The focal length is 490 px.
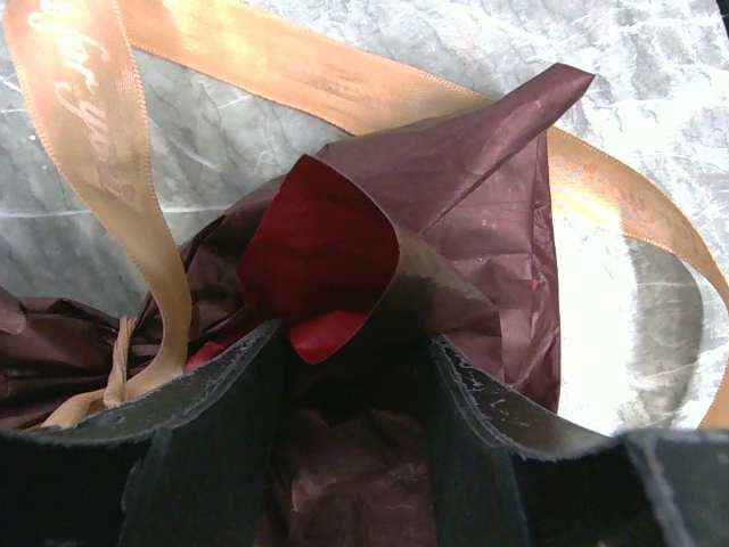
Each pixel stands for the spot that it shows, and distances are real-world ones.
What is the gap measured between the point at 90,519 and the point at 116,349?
0.115 metres

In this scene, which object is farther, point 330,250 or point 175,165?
point 175,165

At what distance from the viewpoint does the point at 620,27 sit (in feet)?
0.512

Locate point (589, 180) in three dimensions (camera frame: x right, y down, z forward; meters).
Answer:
(0.074, -0.030, 0.160)

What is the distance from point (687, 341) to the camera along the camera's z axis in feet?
0.538

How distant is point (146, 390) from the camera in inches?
5.88

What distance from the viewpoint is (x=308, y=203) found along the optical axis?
0.431 ft

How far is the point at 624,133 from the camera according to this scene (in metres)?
0.159

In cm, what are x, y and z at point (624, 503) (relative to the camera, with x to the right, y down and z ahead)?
(1.9, 1.7, 3.6)

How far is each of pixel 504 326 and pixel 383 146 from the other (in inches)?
2.56

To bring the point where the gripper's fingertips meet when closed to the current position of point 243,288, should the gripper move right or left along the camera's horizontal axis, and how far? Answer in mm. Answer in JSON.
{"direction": "left", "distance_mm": 32}

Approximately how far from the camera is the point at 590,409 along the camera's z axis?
16.7 cm

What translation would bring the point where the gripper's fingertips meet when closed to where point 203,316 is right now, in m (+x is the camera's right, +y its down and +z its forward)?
(-0.047, -0.005, 0.006)

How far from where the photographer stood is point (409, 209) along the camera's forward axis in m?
0.140

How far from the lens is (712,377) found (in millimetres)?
165

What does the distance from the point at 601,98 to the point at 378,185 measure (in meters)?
0.081

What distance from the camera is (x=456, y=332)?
0.141 m

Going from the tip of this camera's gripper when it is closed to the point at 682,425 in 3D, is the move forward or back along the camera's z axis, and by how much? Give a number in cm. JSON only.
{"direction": "forward", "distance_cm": 2.2}

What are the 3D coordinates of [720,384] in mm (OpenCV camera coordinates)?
(122, 38, 164)

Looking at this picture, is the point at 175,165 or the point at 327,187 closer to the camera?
the point at 327,187

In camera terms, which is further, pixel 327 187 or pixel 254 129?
pixel 254 129

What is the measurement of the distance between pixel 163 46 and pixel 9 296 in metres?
0.092

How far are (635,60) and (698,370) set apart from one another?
0.106 metres

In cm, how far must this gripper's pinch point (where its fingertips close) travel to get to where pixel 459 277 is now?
3.8

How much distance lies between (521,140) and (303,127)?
6.9 cm
